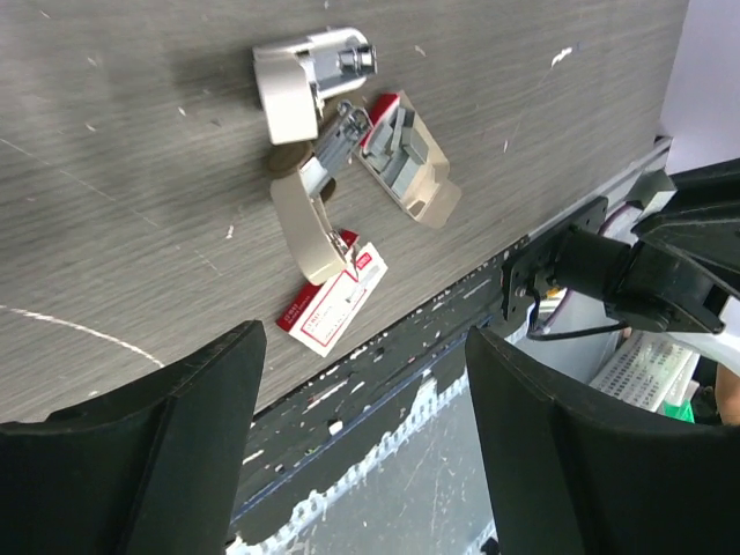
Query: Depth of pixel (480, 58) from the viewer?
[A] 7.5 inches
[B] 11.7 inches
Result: B
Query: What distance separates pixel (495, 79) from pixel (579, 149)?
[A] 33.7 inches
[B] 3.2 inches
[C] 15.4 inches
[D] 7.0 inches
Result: D
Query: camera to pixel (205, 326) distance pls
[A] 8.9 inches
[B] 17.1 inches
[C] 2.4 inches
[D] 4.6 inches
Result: A
